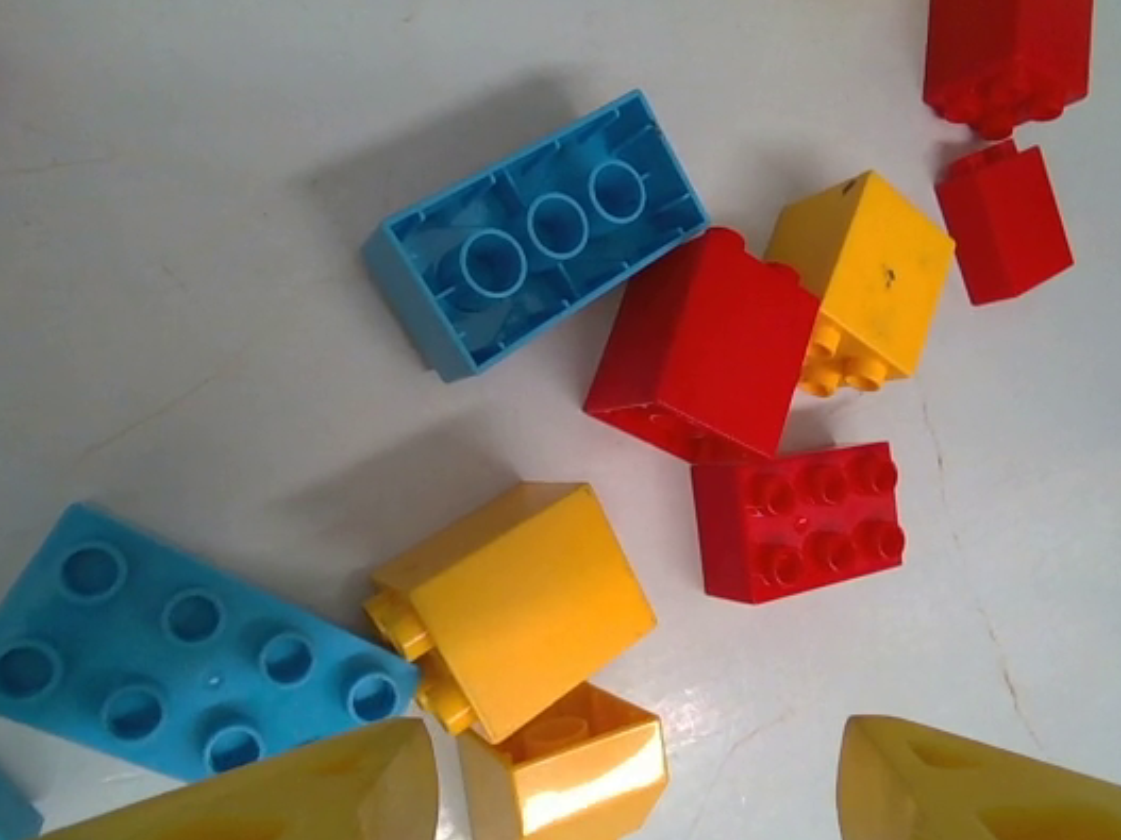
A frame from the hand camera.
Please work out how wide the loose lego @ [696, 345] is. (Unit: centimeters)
roughly 4.3cm
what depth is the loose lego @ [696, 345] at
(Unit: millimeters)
roughly 167mm
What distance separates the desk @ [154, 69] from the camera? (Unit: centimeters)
roughly 15.0cm
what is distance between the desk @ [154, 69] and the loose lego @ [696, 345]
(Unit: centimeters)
roughly 11.2cm
